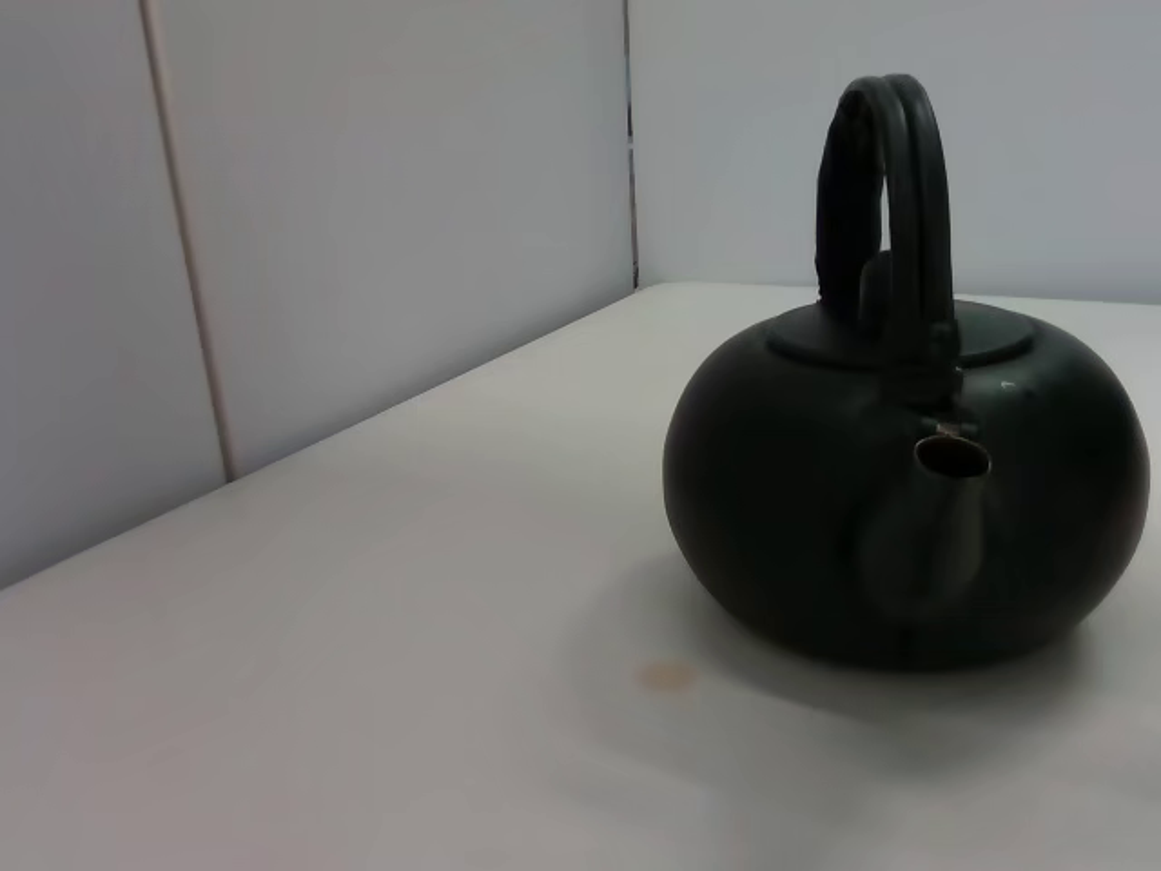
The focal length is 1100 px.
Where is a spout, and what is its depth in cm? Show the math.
Position in the image: (920, 539)
Edge pixels: (874, 504), (982, 552)
Size in the image = sqrt((982 - 874)^2 + (552 - 504)^2) = 118 px
Actual size ≈ 2.7 cm
Depth = focal length * actual size / size in the image = 1100 * 2.7 / 118 = 25.2 cm
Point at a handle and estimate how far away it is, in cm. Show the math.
Position in the image: (884, 131)
Edge pixels: (870, 79), (895, 393)
Size in the image = sqrt((895 - 870)^2 + (393 - 79)^2) = 315 px
Actual size ≈ 8.1 cm
Depth = focal length * actual size / size in the image = 1100 * 8.1 / 315 = 28.3 cm
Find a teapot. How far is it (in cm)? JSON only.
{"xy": [840, 512], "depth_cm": 27.3}
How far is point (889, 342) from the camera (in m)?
0.271
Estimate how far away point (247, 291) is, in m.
0.490
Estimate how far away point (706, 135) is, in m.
0.764
